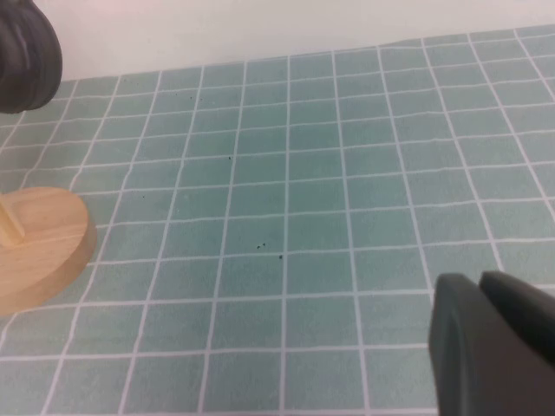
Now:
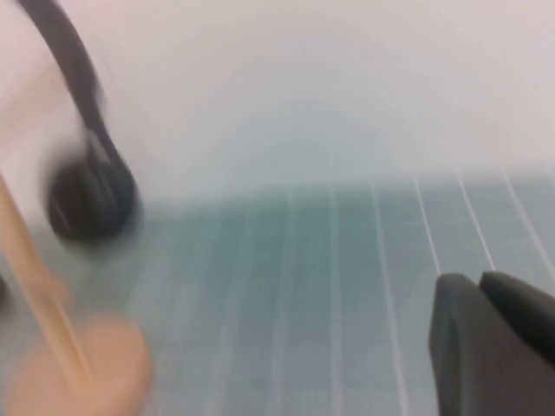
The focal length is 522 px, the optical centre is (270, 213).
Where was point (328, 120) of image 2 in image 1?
out of view
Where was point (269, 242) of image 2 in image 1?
[215, 95]
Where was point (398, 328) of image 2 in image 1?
[350, 177]
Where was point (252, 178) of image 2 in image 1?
[194, 23]
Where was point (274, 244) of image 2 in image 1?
[221, 98]
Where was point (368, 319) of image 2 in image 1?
[320, 169]
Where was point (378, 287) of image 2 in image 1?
[330, 137]
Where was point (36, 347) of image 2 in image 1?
out of view
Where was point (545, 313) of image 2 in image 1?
on the gripper
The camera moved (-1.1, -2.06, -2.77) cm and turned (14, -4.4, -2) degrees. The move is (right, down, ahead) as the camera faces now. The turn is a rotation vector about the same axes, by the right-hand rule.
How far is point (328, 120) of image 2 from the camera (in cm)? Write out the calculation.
Match in image 1: out of view, so can't triangulate
Depth by eye: about 60.5 cm
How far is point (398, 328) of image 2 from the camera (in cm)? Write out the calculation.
Match in image 1: (350, 177)
Lens distortion: small
With the camera's turn undone = (350, 177) rotated by (-14, 4.4, 2) degrees = (392, 310)
Shift in y = 310 - 328 = -18 px
Pixels from centre = 310 - 213 = 97 px
Depth = (focal length * move down - pixels from centre * move ahead) / shift = (522 * (-2.06) - 97 * (-2.77)) / (-18) = (-1075.32 - (-268.69)) / (-18) = -806.63 / (-18) = 44.8 cm
